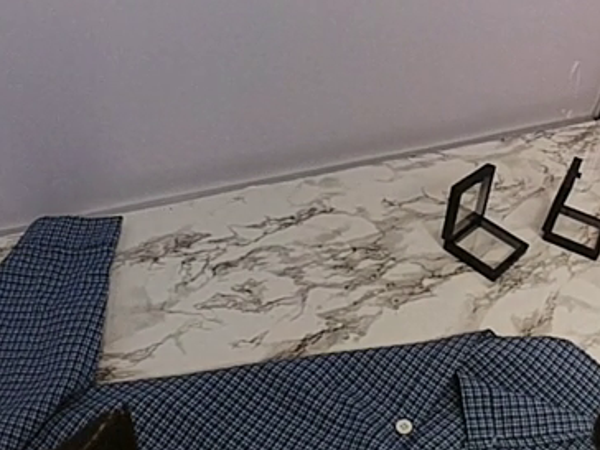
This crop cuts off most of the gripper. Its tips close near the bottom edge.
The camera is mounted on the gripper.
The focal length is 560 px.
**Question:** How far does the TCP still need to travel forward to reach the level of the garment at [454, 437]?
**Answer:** Something like 8.0 inches.

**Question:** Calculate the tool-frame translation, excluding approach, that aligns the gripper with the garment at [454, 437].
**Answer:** Move the gripper 2.8 inches to the right and 10.7 inches down.

